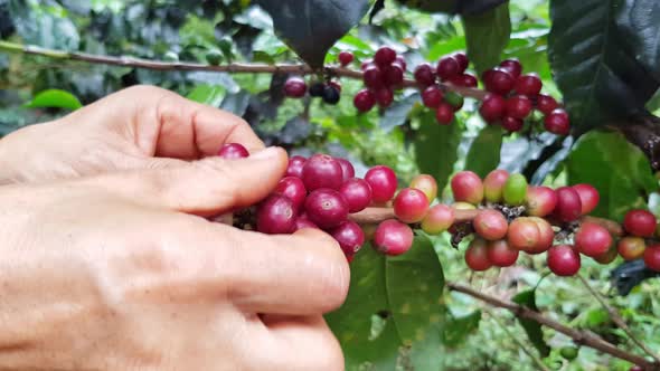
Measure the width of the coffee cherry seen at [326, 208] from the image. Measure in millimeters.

14

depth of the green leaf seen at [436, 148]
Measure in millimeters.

472

